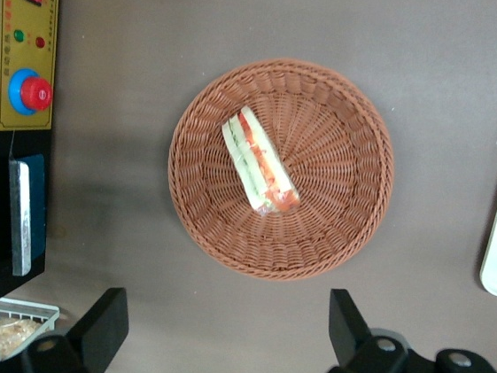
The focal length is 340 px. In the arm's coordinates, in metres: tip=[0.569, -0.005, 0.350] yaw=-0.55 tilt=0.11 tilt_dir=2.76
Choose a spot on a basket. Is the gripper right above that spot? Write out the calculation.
Basket: pixel (343, 223)
Going straight down, the gripper lands at: (266, 193)
Gap right in the picture ≈ 0.102 m
Gap up in the picture ≈ -0.064 m
Picture right, in the arm's axes = (cos(yaw), sin(yaw)) = (cos(-0.55), sin(-0.55)) = (0.853, -0.523)
Picture up, in the arm's axes = (-sin(yaw), cos(yaw)) = (0.523, 0.853)
Move = gap right × picture right + gap up × picture up = 0.102 × (0.853, -0.523) + (-0.064) × (0.523, 0.853) = (0.054, -0.108) m
New position = tip + move = (0.569, -0.005) + (0.054, -0.108) = (0.623, -0.113) m
Distance to move = √(0.054² + (-0.108)²) = 0.121 m
Lined up (within 0.02 m)? 0.121 ≥ 0.02, so no
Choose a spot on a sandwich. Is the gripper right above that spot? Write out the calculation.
Sandwich: pixel (259, 162)
Going straight down, the gripper lands at: (266, 193)
Gap right in the picture ≈ -0.010 m
Gap up in the picture ≈ 0.031 m
Picture right, in the arm's axes = (cos(yaw), sin(yaw)) = (cos(-0.55), sin(-0.55)) = (0.853, -0.523)
Picture up, in the arm's axes = (-sin(yaw), cos(yaw)) = (0.523, 0.853)
Move = gap right × picture right + gap up × picture up = -0.010 × (0.853, -0.523) + 0.031 × (0.523, 0.853) = (0.008, 0.032) m
New position = tip + move = (0.569, -0.005) + (0.008, 0.032) = (0.577, 0.027) m
Distance to move = √(0.008² + 0.032²) = 0.033 m
Lined up (within 0.02 m)? 0.033 ≥ 0.02, so no
